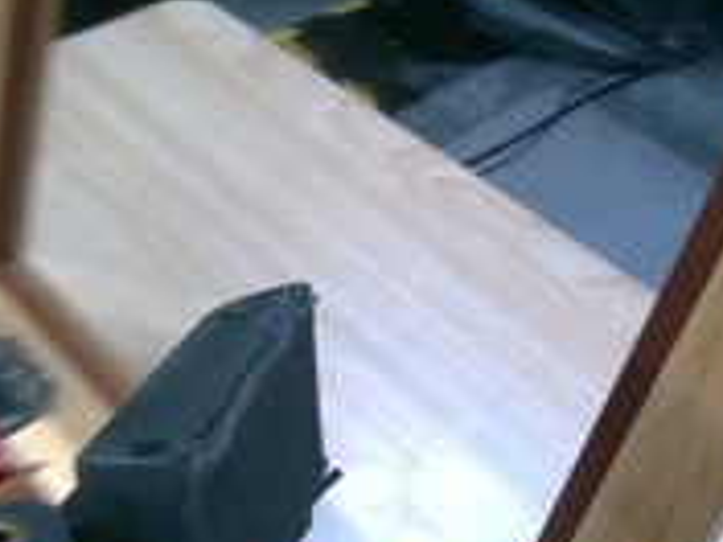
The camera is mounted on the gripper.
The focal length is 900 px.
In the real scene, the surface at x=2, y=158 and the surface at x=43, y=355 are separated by 56 mm, point to point.
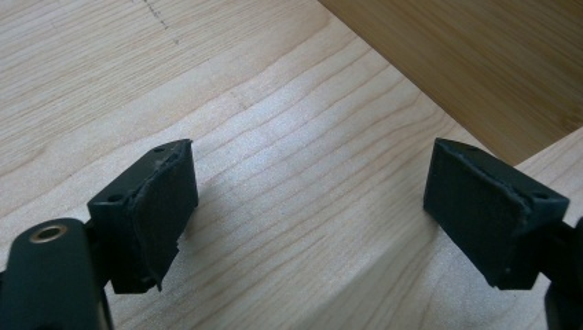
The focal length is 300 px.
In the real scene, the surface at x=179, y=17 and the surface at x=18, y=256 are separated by 117 mm, point to point.
